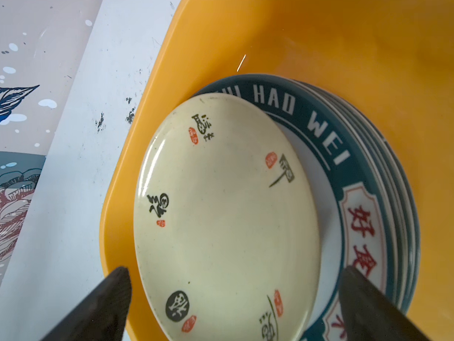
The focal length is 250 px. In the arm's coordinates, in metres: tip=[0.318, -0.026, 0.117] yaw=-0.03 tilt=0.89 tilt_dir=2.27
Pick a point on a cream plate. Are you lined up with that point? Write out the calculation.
Cream plate: pixel (225, 217)
Going straight down, the gripper lands at: (282, 254)
Gap right in the image: about -0.036 m
Gap up in the image: about 0.014 m
Image right, in the arm's axes = (cos(yaw), sin(yaw)) = (cos(-0.03), sin(-0.03)) = (1.000, -0.030)
Image up, in the arm's axes = (-sin(yaw), cos(yaw)) = (0.030, 1.000)
Move = gap right * image right + gap up * image up = -0.036 * (1.000, -0.030) + 0.014 * (0.030, 1.000) = (-0.036, 0.015) m
Target = tip + move = (0.318, -0.026) + (-0.036, 0.015) = (0.282, -0.011) m
Length of the move = sqrt((-0.036)^2 + 0.015^2) = 0.039 m
Lined up (within 0.02 m)? 0.039 >= 0.02, so no
